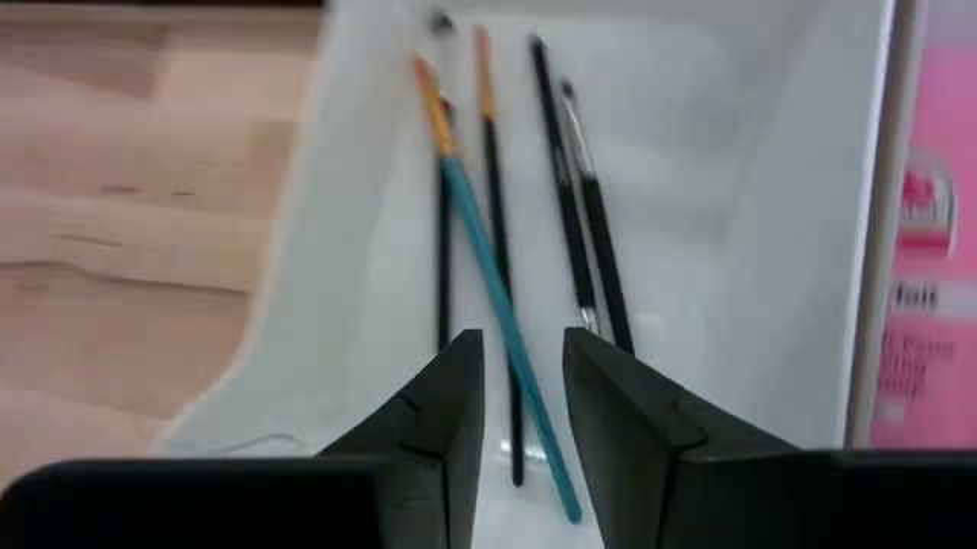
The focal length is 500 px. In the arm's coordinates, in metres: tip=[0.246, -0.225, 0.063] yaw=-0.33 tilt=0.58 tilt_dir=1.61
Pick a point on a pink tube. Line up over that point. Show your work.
Pink tube: at (924, 229)
Going straight down, the gripper lands at: (562, 360)
Offset right in the picture ≈ 0.093 m
Offset up in the picture ≈ 0.032 m
Picture right, in the arm's axes = (cos(yaw), sin(yaw)) = (cos(-0.33), sin(-0.33)) = (0.946, -0.324)
Picture up, in the arm's axes = (-sin(yaw), cos(yaw)) = (0.324, 0.946)
Move = offset right × picture right + offset up × picture up = 0.093 × (0.946, -0.324) + 0.032 × (0.324, 0.946) = (0.098, 0.000) m
New position = tip + move = (0.246, -0.225) + (0.098, 0.000) = (0.344, -0.225) m
Length of the move = √(0.098² + 0.000²) = 0.098 m
Lined up to begin with (within 0.02 m)? 0.098 ≥ 0.02, so no
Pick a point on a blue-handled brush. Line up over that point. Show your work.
Blue-handled brush: at (492, 267)
Going straight down, the gripper lands at: (562, 360)
Offset right in the picture ≈ -0.024 m
Offset up in the picture ≈ 0.034 m
Picture right, in the arm's axes = (cos(yaw), sin(yaw)) = (cos(-0.33), sin(-0.33)) = (0.946, -0.324)
Picture up, in the arm's axes = (-sin(yaw), cos(yaw)) = (0.324, 0.946)
Move = offset right × picture right + offset up × picture up = -0.024 × (0.946, -0.324) + 0.034 × (0.324, 0.946) = (-0.012, 0.040) m
New position = tip + move = (0.246, -0.225) + (-0.012, 0.040) = (0.234, -0.185) m
Length of the move = √((-0.012)² + 0.040²) = 0.042 m
Lined up to begin with (within 0.02 m)? 0.042 ≥ 0.02, so no
